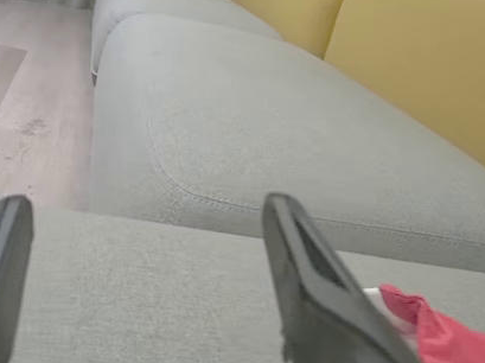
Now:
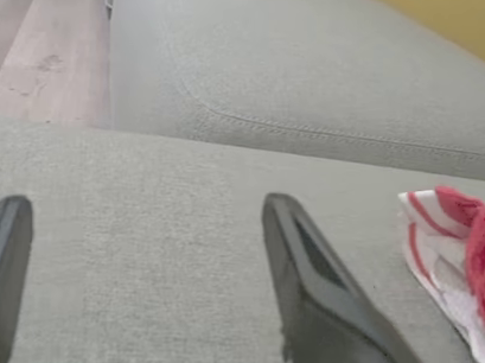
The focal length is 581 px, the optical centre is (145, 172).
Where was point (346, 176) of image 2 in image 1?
hidden
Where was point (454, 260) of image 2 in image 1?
hidden
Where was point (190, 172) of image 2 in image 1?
[156, 261]
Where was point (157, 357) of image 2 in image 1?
out of view
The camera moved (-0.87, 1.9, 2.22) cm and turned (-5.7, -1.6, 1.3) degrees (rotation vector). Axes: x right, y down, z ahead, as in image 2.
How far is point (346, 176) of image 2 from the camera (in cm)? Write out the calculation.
In image 1: hidden, so can't triangulate
Depth ≈ 38.4 cm
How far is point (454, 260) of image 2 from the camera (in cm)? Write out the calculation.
In image 1: hidden, so can't triangulate
Depth ≈ 27.9 cm
